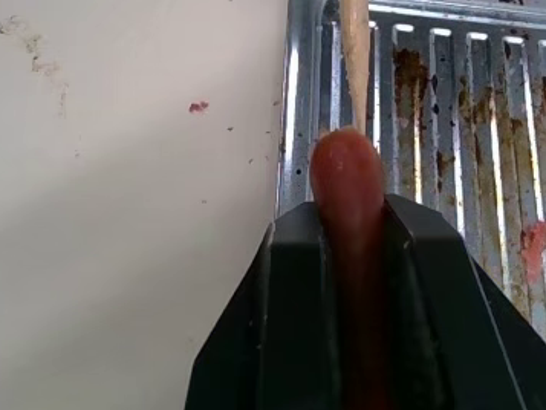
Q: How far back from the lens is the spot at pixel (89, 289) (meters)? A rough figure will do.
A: 0.17 meters
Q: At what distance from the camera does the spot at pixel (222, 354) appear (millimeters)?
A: 68 millimeters
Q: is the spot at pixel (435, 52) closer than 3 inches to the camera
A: No
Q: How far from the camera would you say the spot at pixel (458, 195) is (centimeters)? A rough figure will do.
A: 17 centimeters
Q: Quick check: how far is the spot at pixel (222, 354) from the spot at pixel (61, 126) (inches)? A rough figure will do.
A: 5 inches
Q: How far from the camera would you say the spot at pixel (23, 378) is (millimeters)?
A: 158 millimeters
